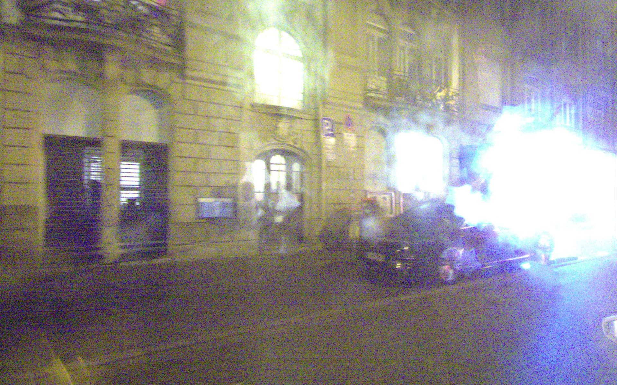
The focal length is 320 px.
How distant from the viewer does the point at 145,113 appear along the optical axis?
6.89 m

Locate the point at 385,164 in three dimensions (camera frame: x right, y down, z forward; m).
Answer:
(2.45, -0.96, 10.46)

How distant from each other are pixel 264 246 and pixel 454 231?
4.40 metres

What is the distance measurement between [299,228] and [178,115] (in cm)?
417

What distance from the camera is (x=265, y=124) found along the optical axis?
818 centimetres

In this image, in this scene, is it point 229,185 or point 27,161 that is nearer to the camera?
point 27,161

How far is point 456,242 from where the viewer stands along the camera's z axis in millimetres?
5663

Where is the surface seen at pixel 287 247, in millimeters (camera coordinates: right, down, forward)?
(-601, 1315, 8219)

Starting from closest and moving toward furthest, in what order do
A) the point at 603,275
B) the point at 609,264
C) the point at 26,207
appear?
the point at 26,207
the point at 603,275
the point at 609,264

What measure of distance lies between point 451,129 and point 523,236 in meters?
5.97

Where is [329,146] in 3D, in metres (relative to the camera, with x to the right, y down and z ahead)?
(0.42, -1.04, 7.06)

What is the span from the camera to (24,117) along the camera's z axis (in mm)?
5682

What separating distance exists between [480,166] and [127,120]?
479 inches

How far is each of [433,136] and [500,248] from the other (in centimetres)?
663

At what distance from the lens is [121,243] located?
706 cm

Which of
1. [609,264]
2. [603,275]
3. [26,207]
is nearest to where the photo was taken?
[26,207]

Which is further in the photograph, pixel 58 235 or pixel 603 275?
pixel 58 235

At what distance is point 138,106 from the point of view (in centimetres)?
684

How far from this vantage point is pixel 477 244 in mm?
5972

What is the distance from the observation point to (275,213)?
864 cm

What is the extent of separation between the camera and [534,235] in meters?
7.08

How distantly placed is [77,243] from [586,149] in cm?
2397

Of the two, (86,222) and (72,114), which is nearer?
(72,114)
